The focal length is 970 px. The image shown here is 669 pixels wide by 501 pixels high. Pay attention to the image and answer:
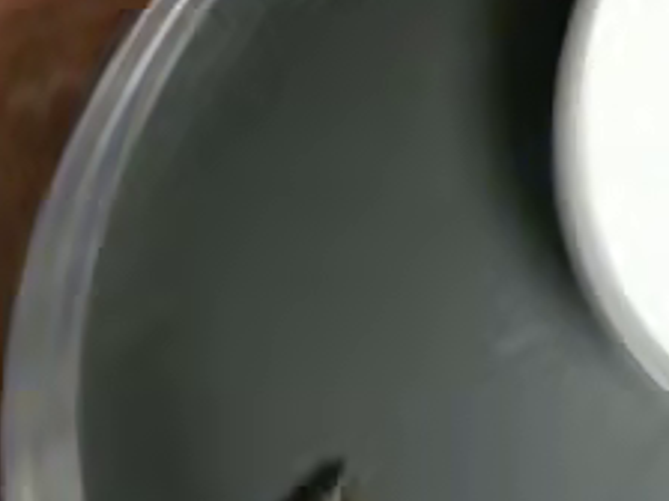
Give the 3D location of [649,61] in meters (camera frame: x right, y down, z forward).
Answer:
(0.078, -0.047, 0.232)

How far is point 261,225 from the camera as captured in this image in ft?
0.805

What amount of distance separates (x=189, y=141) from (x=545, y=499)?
13.6 cm

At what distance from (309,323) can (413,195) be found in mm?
41

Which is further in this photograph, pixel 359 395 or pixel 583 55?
pixel 359 395

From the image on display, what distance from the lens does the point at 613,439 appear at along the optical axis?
269 millimetres

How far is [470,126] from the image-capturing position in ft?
0.796

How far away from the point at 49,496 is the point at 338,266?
0.272ft

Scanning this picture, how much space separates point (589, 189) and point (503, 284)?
36 mm

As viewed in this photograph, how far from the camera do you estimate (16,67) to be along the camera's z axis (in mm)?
235

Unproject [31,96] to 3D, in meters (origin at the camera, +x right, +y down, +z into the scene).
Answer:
(-0.066, -0.035, 0.237)

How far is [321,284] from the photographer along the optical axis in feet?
0.822

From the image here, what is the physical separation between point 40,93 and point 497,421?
138 mm

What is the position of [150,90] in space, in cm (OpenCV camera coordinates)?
(-4.0, -3.6, 23.1)

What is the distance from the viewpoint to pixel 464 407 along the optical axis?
0.862ft

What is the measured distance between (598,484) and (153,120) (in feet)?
0.505

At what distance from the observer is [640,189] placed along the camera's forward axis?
0.241 m

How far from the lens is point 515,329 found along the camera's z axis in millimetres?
258

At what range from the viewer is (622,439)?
26.9 cm
